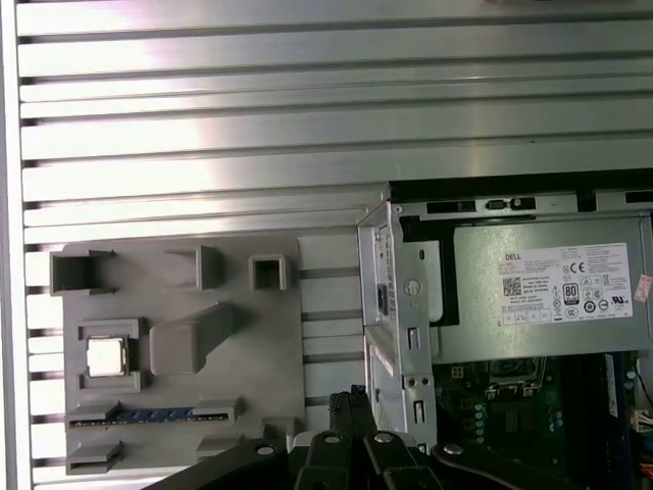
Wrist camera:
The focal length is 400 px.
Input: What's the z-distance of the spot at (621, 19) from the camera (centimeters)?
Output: Approximately 39.9 cm.
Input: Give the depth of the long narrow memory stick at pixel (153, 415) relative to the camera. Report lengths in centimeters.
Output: 35.3 cm from the camera.
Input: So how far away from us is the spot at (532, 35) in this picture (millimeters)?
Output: Its depth is about 396 mm.
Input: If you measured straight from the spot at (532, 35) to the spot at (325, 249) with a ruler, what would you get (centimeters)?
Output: About 29.5 cm, straight-line.
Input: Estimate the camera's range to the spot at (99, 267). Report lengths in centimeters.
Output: About 37.1 cm.
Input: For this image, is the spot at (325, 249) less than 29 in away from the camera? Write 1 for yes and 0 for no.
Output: 1
